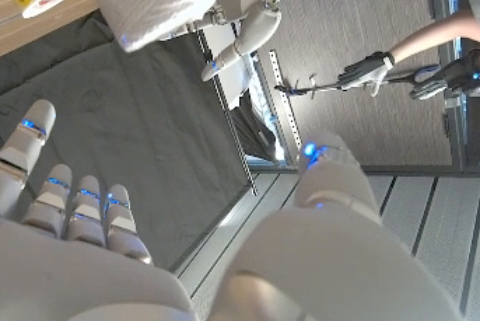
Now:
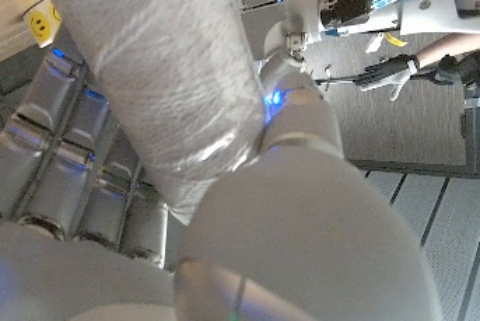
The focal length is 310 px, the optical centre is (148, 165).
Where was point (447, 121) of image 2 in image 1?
[430, 121]
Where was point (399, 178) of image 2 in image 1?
[389, 181]
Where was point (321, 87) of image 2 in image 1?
[308, 98]
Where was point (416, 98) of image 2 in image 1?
[398, 99]
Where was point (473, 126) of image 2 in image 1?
[456, 125]
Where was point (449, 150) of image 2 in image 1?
[435, 150]
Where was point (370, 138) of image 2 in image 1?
[357, 142]
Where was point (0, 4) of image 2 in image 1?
out of view
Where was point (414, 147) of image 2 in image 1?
[401, 149]
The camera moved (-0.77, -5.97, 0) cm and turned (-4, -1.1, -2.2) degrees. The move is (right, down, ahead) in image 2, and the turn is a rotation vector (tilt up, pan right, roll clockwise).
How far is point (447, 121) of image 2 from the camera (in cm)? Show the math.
Match in image 1: (430, 121)
Lens distortion: small
Without the rotation = (430, 121) rotated by (4, 1.1, 2.2) degrees = (446, 109)
Parallax in y = 109 − 121 = -12 px
Pixels from centre = 109 − 165 = -56 px
Depth = (focal length × move down − pixels from centre × move ahead) ÷ parallax = (310 × (-5.97) − (-56) × 0) ÷ (-12) = (-1850.7 − 0) ÷ (-12) = -1850.7 ÷ (-12) = 154.2 cm
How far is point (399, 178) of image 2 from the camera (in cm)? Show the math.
Match in image 1: (389, 181)
Lens distortion: small
Without the rotation = (389, 181) rotated by (4, 1.1, 2.2) degrees = (398, 169)
Parallax in y = 169 − 178 = -9 px, too small to triangulate
Depth by eye ≈ 183.2 cm
